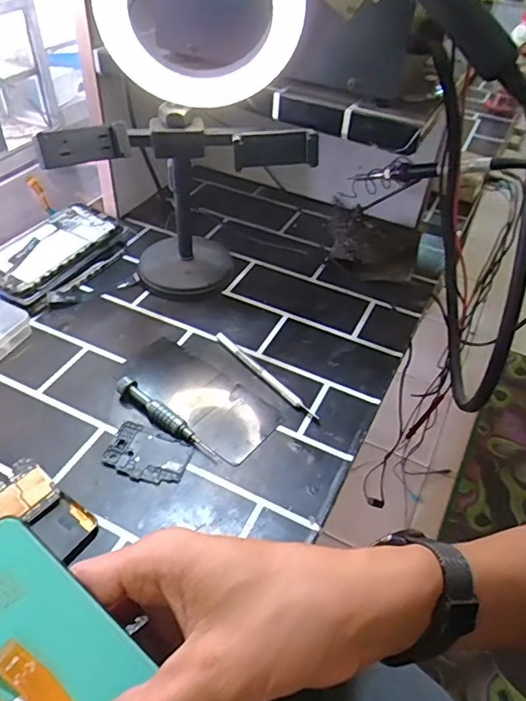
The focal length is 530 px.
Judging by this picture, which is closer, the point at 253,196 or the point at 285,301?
the point at 285,301

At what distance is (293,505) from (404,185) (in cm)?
39.5

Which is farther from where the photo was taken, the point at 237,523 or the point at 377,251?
the point at 377,251

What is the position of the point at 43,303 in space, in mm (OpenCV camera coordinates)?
(-228, -49, 549)

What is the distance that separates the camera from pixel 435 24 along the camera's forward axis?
0.437 m

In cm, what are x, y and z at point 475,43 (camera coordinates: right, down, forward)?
(15.8, -22.9, 39.2)

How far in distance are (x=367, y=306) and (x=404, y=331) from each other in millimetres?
51

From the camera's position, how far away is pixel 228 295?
1.917 ft

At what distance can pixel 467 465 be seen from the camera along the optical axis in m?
1.355

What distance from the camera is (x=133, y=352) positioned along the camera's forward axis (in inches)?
20.21

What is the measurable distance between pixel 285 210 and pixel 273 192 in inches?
1.20

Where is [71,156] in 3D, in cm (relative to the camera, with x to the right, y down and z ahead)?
(-16.6, -16.7, 45.5)

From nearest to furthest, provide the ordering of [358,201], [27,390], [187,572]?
[187,572] → [27,390] → [358,201]

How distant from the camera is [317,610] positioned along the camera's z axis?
18.9cm

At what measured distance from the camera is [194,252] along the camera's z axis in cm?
60.4

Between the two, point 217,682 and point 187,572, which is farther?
point 187,572

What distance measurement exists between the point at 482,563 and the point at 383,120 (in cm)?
34.6

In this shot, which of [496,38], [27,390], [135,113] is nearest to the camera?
[496,38]

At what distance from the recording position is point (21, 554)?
0.212 metres

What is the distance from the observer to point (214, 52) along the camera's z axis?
0.517m

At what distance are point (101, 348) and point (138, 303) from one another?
0.073 m

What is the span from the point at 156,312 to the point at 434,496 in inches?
39.16

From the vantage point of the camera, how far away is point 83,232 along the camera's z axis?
599 millimetres
